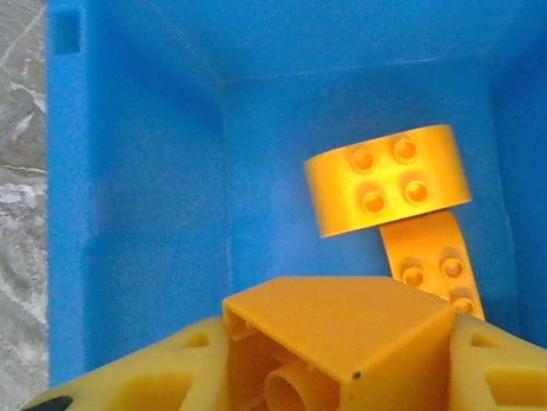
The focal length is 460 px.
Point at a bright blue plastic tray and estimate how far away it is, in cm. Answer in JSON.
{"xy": [238, 36], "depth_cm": 18.1}
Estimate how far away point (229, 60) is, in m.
0.202
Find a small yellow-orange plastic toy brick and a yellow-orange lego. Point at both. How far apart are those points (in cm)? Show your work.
Small yellow-orange plastic toy brick: pixel (386, 180), depth ≈ 17.4 cm
Yellow-orange lego: pixel (424, 246), depth ≈ 19.0 cm
Offset across the image ≈ 3.3 cm
Depth offset = 19.0 − 17.4 = 1.6 cm
Total distance = √(offset across the image² + depth offset²) = √(3.3² + 1.6²) = 3.7 cm
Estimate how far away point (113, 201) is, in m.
0.124
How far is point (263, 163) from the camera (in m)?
0.216
